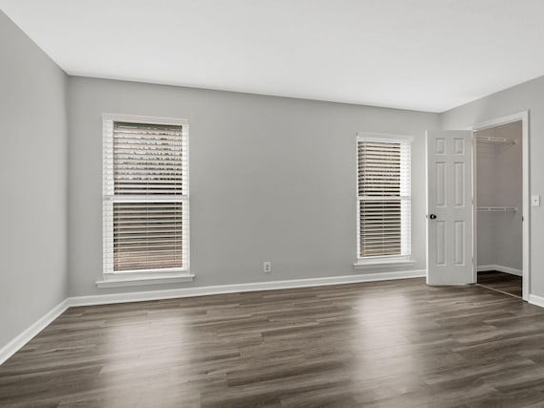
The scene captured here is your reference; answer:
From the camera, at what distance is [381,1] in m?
2.17

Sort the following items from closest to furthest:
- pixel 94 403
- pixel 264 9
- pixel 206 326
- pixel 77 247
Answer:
pixel 94 403 → pixel 264 9 → pixel 206 326 → pixel 77 247

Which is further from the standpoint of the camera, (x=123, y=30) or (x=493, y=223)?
(x=493, y=223)

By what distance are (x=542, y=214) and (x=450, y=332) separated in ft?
6.41

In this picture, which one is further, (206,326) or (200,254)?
(200,254)

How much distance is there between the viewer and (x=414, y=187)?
4735 mm

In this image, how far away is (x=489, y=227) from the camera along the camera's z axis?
5253 mm

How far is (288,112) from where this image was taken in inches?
164

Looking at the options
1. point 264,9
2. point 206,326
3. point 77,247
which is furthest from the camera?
point 77,247

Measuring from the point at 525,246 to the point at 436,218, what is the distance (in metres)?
1.04

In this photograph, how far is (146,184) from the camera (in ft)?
12.2

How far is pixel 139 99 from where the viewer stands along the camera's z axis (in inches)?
144

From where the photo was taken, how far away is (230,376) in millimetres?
2067

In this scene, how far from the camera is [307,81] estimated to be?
3.65m

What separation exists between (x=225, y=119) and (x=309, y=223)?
183 cm

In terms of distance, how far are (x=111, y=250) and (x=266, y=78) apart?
9.14ft

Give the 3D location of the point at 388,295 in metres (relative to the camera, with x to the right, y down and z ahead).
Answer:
(1.50, 1.18, 3.82)

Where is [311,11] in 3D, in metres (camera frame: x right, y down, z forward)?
(0.30, -1.48, 2.30)

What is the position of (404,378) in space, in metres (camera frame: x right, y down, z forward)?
(0.90, 1.19, 2.02)

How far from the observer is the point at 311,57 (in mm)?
3034

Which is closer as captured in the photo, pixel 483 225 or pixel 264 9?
pixel 264 9

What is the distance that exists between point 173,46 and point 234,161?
5.01ft

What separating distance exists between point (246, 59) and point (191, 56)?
0.55 m
